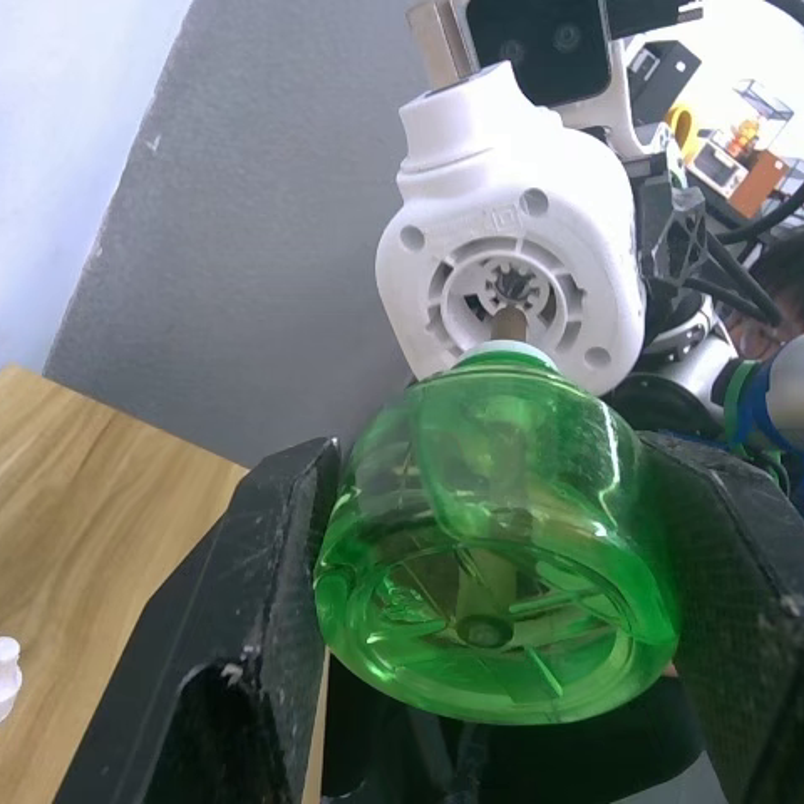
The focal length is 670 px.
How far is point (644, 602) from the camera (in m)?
0.077
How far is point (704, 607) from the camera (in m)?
0.073
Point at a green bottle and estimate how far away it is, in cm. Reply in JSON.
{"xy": [491, 585], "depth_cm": 7.8}
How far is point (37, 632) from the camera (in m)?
0.336
